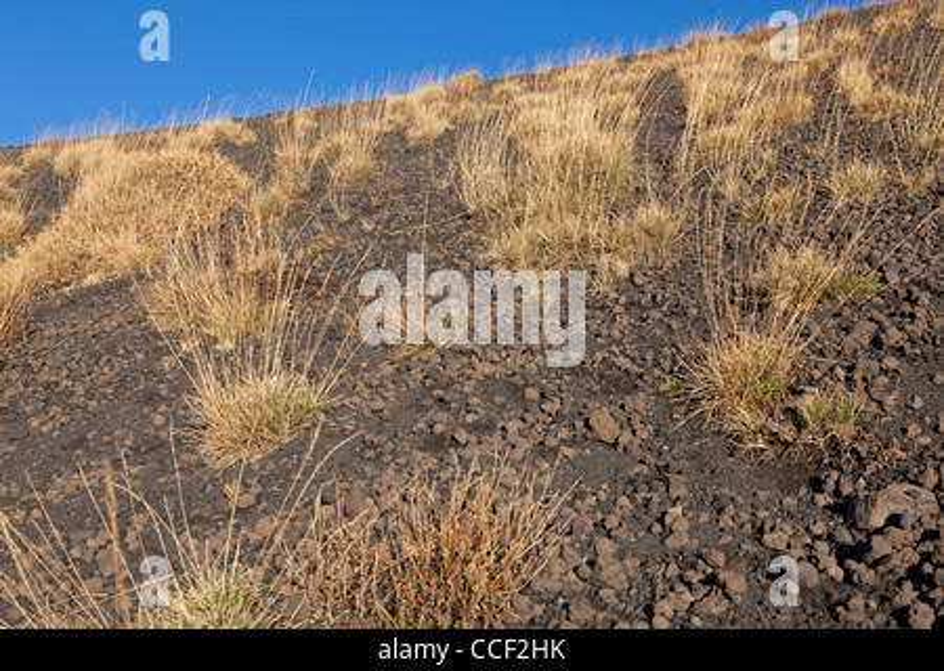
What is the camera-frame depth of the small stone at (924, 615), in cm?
223.2
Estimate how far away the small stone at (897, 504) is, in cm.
276.2
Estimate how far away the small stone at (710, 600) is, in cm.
245.7
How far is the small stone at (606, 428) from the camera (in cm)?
352.3
